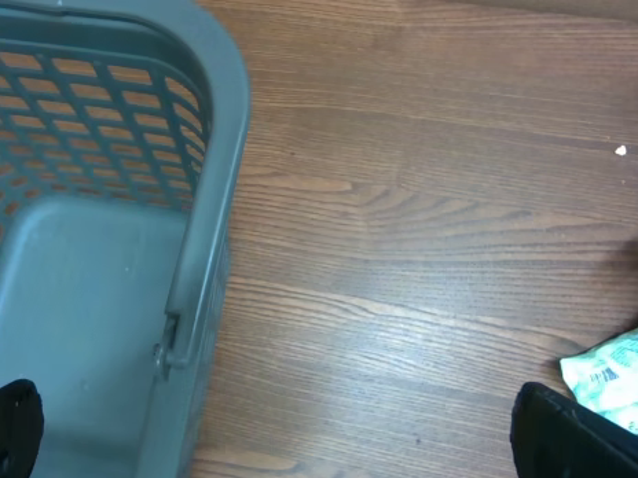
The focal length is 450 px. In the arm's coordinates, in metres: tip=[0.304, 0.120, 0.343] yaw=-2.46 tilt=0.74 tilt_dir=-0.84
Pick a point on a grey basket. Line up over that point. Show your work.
Grey basket: pixel (39, 118)
Going straight down, the gripper lands at: (286, 383)
Error right in the image: about -0.175 m
Error up in the image: about 0.182 m
Image right, in the arm's axes = (cos(yaw), sin(yaw)) = (cos(-2.46), sin(-2.46)) = (-0.777, -0.630)
Image up, in the arm's axes = (-sin(yaw), cos(yaw)) = (0.630, -0.777)
Move = error right * image right + error up * image up = -0.175 * (-0.777, -0.630) + 0.182 * (0.630, -0.777) = (0.251, -0.031) m
New position = tip + move = (0.304, 0.120) + (0.251, -0.031) = (0.555, 0.089) m
Distance to move = sqrt(0.251^2 + (-0.031)^2) = 0.253 m
Lined up before the move (within 0.02 m)? 0.253 >= 0.02, so no
